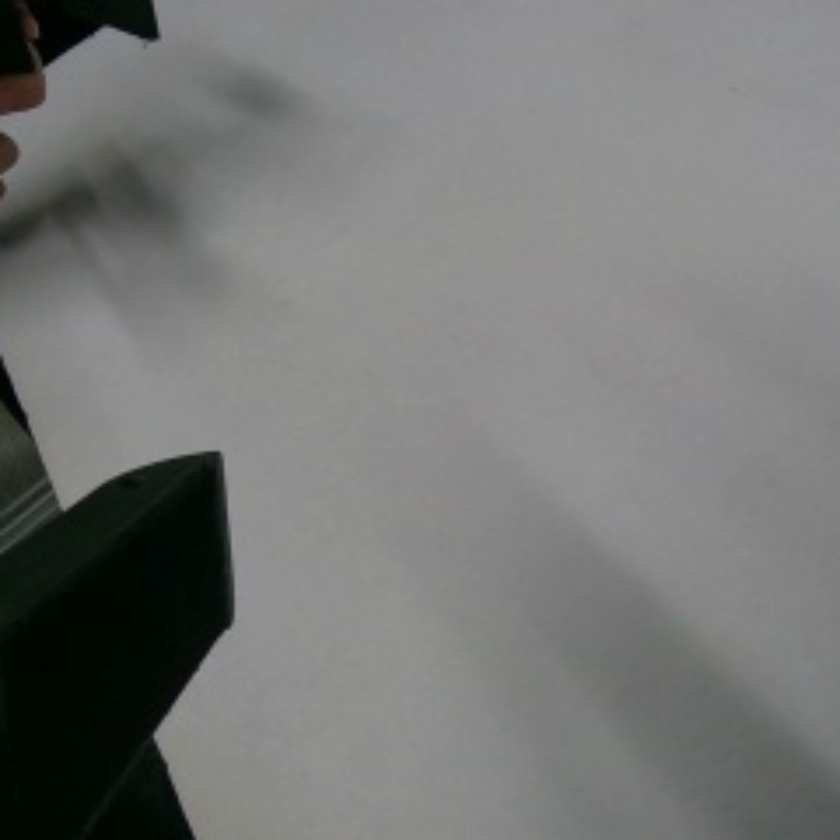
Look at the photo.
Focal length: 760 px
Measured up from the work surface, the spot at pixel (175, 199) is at 0.0 cm.
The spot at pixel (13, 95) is 5.9 cm above the work surface.
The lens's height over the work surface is 16.6 cm.
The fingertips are 7.2 cm off the work surface.
